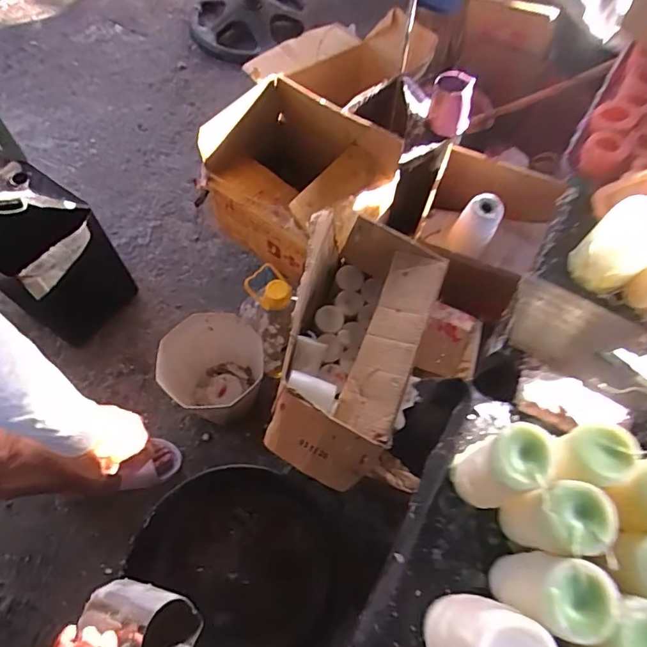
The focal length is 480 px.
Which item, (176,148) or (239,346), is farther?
(176,148)

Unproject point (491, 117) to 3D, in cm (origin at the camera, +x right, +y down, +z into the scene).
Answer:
(48.7, -59.6, 140.1)

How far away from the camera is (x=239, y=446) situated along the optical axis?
1125 mm

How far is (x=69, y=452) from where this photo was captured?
510mm

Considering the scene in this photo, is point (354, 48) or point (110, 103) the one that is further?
point (110, 103)

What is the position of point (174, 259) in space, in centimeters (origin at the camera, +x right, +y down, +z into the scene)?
(-40.7, -17.4, 131.8)

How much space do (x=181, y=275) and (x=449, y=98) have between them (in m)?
0.79

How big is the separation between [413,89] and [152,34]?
3.210ft

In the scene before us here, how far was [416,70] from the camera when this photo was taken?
1.33 metres

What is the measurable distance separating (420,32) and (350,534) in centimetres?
130.0

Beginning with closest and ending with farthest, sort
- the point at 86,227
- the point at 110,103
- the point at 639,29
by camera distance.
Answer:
the point at 639,29
the point at 86,227
the point at 110,103

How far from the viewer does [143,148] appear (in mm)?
1430

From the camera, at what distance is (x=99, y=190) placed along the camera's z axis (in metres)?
1.40

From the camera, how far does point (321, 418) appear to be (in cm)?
72.8

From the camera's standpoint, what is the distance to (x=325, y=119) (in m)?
1.04

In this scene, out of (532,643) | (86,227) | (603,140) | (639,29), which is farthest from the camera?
(86,227)

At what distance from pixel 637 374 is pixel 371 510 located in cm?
68.7

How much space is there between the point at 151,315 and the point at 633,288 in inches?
41.93

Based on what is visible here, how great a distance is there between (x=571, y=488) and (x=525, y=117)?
1299mm

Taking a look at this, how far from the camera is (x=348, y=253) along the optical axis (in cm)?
91.4

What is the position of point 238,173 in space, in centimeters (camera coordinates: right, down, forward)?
(-19.1, -33.5, 107.9)

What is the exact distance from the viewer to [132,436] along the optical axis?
1.829ft

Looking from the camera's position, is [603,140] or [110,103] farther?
[110,103]
